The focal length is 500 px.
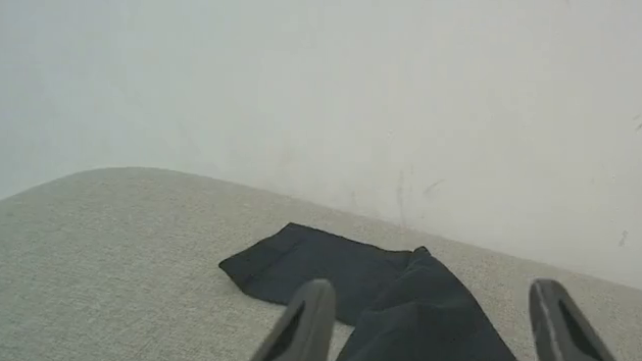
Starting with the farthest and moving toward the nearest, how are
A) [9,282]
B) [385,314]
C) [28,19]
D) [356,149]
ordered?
[28,19]
[356,149]
[9,282]
[385,314]

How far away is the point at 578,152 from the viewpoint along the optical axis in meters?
0.503

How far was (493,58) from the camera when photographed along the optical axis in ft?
1.673

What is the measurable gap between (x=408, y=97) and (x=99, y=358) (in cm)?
39.2

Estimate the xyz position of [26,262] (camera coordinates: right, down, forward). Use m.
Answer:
(-0.184, 0.054, 0.370)

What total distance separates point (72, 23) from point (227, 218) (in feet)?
1.299

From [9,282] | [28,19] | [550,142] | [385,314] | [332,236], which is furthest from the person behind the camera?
[28,19]

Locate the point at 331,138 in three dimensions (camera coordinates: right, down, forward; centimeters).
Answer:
(1.3, -4.8, 61.7)

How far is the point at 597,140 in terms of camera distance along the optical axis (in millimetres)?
490

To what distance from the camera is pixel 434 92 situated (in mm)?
548

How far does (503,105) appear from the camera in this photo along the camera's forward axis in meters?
0.521

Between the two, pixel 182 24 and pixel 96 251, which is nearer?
pixel 96 251

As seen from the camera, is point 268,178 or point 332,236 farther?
point 268,178

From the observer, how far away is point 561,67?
0.484 m

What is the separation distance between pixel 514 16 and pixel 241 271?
1.174 feet

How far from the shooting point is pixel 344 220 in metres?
0.467

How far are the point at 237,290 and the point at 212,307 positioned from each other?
0.022m

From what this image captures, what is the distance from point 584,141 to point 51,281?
472 mm

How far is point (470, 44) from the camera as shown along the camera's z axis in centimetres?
51.6

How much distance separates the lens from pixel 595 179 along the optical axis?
19.87 inches

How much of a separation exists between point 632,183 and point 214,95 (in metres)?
0.490

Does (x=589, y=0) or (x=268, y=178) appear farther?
(x=268, y=178)

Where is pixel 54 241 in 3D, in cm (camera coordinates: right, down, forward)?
(-17.9, 4.4, 39.7)
